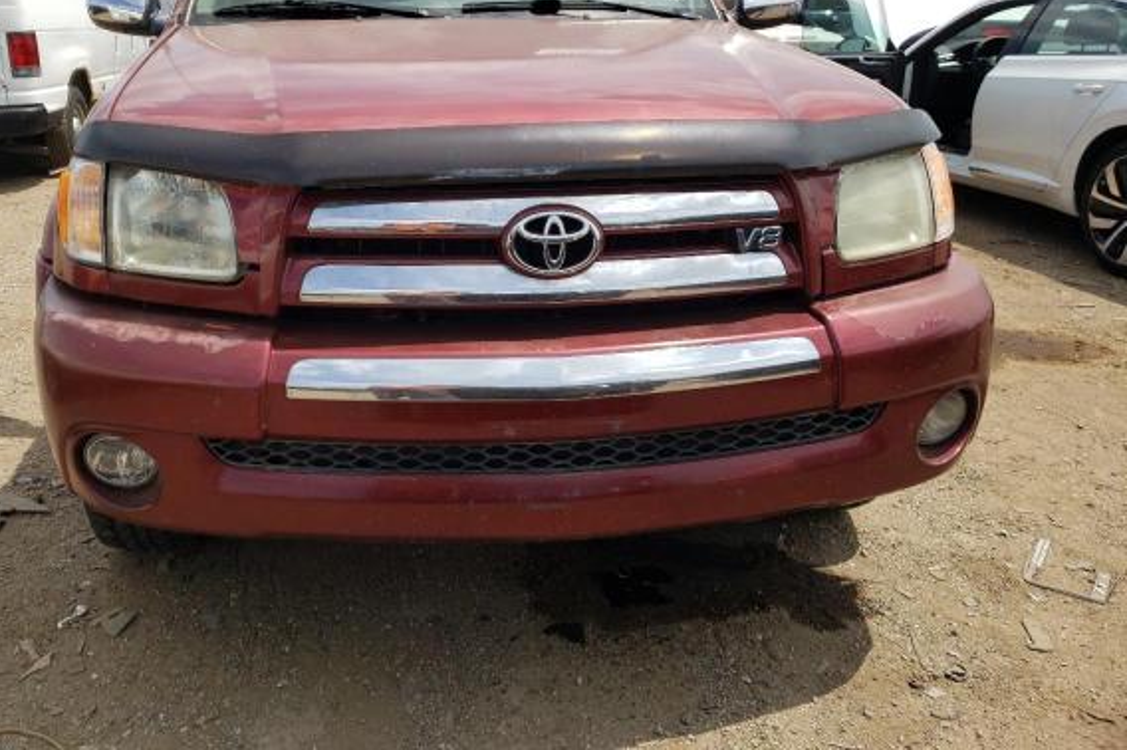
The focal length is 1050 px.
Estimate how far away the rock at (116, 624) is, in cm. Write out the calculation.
Opposite edges: (103, 632), (135, 609)
Actual size ≈ 9.3 cm
Apparent size = √((135 − 103)² + (632 − 609)²) = 39 px
Distance from the camera = focal length × actual size / apparent size = 1050 × 9.3 / 39 = 250.4 cm
